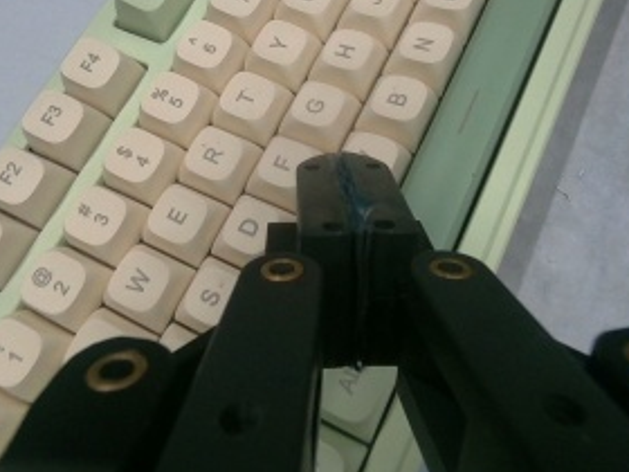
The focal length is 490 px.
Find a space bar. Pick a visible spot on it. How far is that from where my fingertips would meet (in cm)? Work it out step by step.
Where the fingertips would meet: pixel (334, 206), depth ≈ 10.8 cm
Space bar: pixel (466, 131), depth ≈ 12.2 cm
Ahead = object depth − fingertip depth = 12.2 − 10.8 = 1.4 cm
Right of the fingertips ≈ 3.4 cm
Down from the fingertips ≈ -1.9 cm
Straight-line distance = √(ahead² + right² + down²) = √(1.4² + 3.4² + (-1.9)²) = 4.1 cm
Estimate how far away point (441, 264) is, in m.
0.080
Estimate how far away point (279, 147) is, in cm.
12.7
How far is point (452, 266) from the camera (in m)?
0.080
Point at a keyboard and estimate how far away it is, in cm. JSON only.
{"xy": [250, 64], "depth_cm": 13.7}
